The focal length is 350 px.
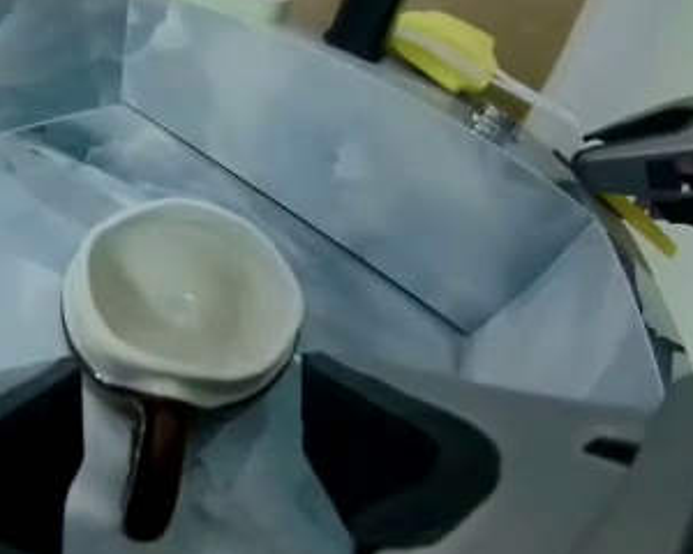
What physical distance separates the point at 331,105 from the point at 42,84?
0.245m

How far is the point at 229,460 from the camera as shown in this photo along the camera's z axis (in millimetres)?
156

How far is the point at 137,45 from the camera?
236mm

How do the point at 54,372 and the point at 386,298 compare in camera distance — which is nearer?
the point at 54,372

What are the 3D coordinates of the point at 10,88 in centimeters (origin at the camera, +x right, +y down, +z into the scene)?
(-25.1, -14.1, 15.6)

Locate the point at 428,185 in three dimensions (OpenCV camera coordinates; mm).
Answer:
(57, -59, 243)

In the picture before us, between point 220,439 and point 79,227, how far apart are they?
0.155 m

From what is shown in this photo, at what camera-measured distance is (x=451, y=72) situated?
26.5cm

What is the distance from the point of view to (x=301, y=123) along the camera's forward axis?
0.795ft

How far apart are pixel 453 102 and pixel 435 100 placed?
30 mm

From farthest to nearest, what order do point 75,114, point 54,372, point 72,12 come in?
point 75,114, point 72,12, point 54,372

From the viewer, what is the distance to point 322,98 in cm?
22.6

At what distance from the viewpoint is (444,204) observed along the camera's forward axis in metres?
0.246

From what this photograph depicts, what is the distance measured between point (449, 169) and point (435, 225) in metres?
0.042

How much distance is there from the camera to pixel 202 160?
28.7 cm

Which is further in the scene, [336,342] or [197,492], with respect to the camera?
[336,342]

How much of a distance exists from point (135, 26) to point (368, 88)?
229 mm

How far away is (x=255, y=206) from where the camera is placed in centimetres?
28.2

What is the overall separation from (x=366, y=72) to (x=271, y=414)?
211mm

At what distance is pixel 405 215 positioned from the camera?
0.261 metres

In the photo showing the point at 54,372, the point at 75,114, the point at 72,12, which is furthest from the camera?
the point at 75,114

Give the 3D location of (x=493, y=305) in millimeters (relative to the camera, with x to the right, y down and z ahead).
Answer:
(109, 23, 279)

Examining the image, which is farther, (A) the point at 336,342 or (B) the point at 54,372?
(A) the point at 336,342
